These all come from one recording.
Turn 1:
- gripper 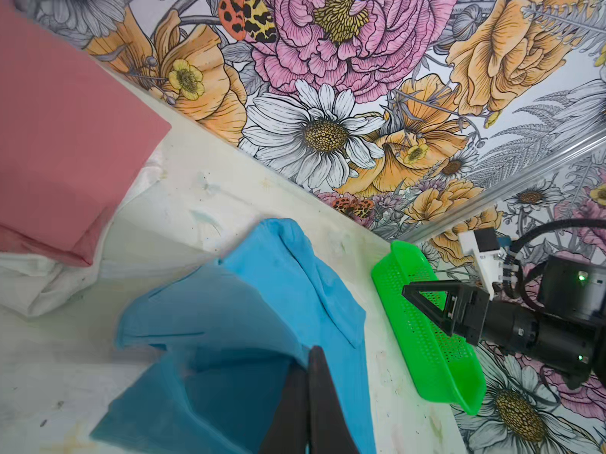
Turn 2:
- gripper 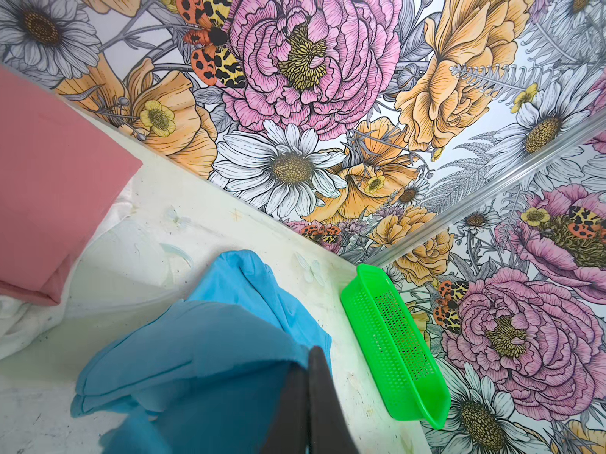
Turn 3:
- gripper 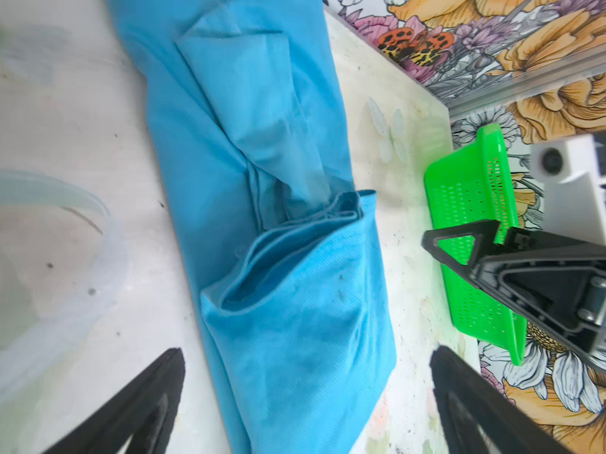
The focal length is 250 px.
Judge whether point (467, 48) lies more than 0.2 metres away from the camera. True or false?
True.
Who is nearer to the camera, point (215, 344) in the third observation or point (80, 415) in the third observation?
point (80, 415) in the third observation
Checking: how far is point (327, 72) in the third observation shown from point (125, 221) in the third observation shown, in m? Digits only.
0.198
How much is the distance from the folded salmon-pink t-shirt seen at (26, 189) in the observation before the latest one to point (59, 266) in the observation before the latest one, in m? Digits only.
0.074
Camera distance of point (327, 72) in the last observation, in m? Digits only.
0.230
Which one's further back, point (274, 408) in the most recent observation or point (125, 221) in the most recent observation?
point (274, 408) in the most recent observation
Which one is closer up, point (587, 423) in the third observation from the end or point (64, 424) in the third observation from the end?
point (64, 424) in the third observation from the end
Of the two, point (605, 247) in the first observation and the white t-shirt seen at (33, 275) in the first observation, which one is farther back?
point (605, 247) in the first observation
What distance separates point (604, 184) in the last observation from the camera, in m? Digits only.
0.188
